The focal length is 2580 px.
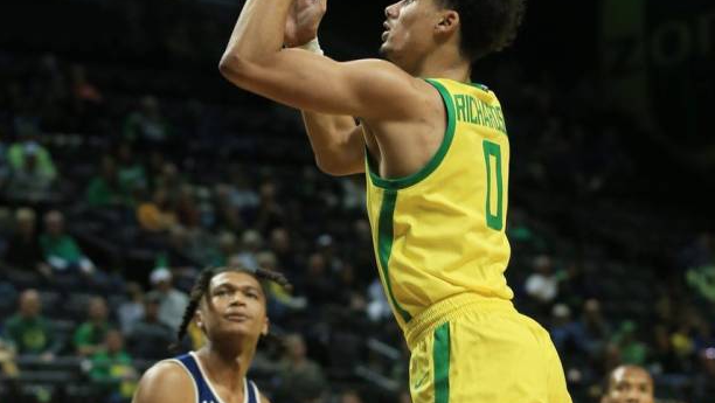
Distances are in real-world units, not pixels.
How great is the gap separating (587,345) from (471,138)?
19.0 metres

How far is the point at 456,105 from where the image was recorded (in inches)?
255

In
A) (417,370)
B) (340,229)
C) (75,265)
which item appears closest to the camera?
(417,370)

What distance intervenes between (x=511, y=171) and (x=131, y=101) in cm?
627

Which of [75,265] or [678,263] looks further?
[678,263]

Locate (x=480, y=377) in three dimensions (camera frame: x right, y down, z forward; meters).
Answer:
(0.29, 0.42, 6.17)

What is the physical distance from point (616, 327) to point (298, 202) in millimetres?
3704

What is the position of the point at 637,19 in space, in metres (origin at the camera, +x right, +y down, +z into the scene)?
(4.35, -2.84, 40.21)

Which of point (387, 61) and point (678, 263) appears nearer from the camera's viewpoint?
point (387, 61)

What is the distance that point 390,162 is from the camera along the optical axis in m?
6.39

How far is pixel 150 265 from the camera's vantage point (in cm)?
2384

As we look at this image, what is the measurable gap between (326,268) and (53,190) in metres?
2.73

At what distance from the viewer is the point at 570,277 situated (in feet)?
95.2

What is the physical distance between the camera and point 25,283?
21.2 m

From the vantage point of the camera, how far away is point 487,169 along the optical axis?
21.5ft

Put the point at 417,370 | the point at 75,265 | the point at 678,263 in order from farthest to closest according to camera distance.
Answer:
the point at 678,263 → the point at 75,265 → the point at 417,370

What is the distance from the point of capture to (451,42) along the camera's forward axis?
22.1 feet

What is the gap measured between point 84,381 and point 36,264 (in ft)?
13.4

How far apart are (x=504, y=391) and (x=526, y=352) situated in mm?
183

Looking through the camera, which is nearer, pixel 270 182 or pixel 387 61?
pixel 387 61

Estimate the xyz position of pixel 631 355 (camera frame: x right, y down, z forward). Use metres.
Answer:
(2.71, 1.53, 25.58)

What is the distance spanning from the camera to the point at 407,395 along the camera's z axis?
19625 mm

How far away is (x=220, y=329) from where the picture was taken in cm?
984
